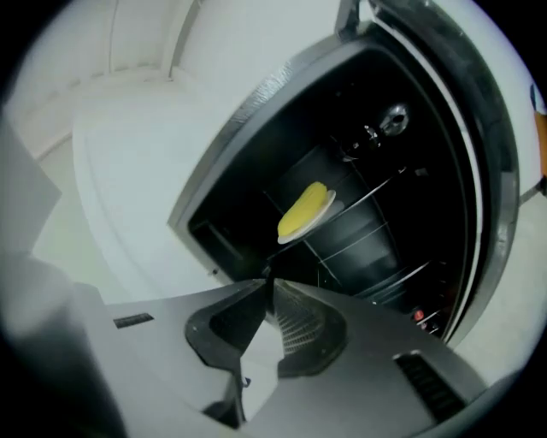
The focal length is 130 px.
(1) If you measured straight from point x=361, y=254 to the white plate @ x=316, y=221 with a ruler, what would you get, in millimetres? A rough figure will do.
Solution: About 344 mm.
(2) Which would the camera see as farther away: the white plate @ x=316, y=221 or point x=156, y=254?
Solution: Point x=156, y=254.
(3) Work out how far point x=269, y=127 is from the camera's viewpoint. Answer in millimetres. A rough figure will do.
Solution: About 108 mm.
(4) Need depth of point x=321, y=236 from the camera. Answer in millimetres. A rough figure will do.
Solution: About 434 mm.
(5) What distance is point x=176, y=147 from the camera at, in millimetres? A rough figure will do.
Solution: About 505 mm.
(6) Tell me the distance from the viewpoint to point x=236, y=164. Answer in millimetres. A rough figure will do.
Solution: About 130 mm.
